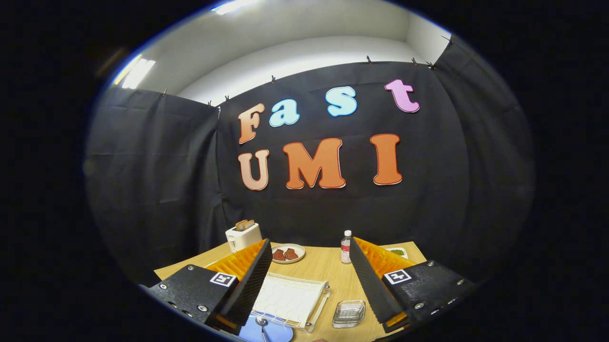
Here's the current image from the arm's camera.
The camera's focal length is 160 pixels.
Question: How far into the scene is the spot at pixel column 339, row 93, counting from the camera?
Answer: 760 millimeters

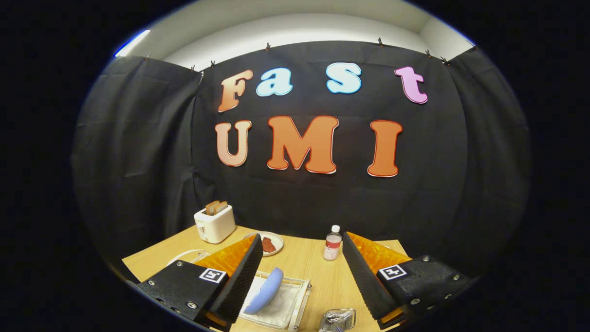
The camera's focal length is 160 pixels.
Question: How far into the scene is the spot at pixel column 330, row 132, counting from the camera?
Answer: 679 millimeters

